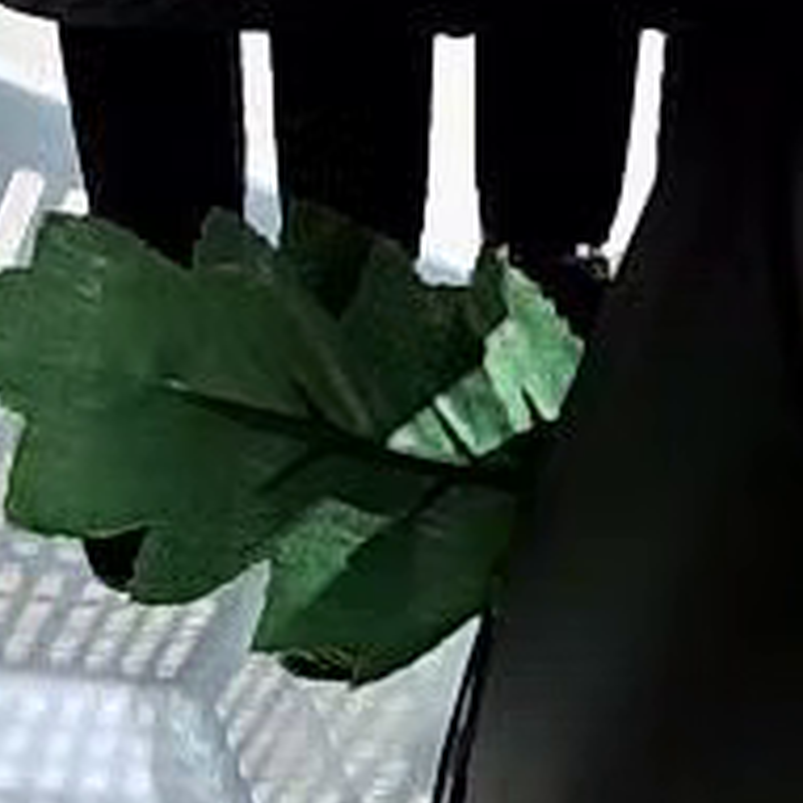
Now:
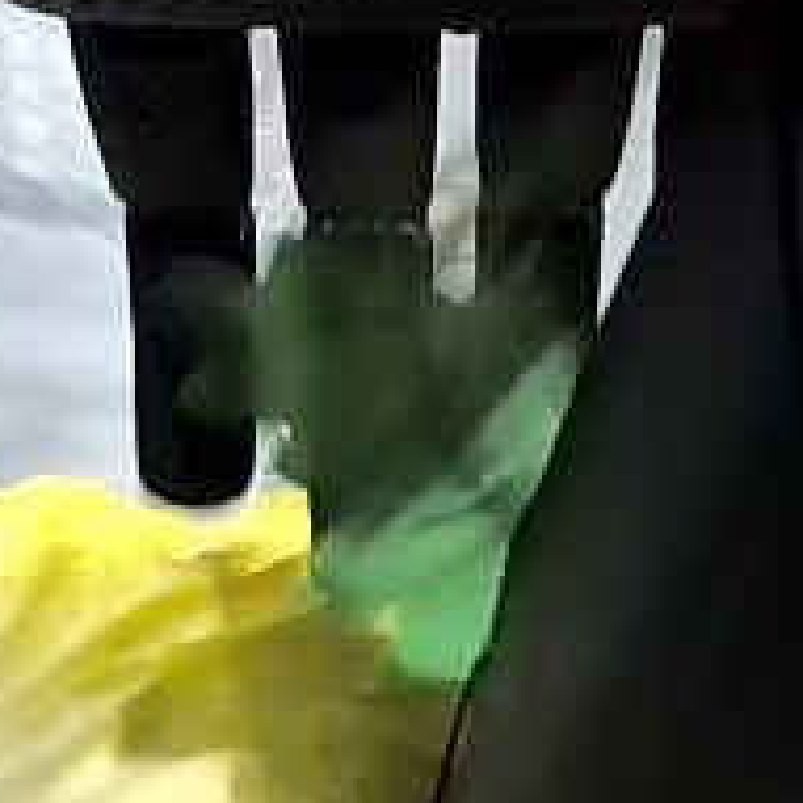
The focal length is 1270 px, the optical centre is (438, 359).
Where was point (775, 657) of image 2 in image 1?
on the gripper
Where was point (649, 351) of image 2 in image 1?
on the gripper
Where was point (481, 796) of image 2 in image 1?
on the gripper
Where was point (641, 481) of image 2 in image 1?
on the gripper
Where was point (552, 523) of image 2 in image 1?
on the gripper
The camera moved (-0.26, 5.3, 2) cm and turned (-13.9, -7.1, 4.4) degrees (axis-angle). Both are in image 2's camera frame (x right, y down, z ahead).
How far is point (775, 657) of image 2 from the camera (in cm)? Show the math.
In image 1: it moves with the camera, so can't triangulate
Depth ≈ 6.6 cm
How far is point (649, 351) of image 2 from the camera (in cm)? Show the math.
In image 1: it moves with the camera, so can't triangulate
Depth ≈ 6.8 cm
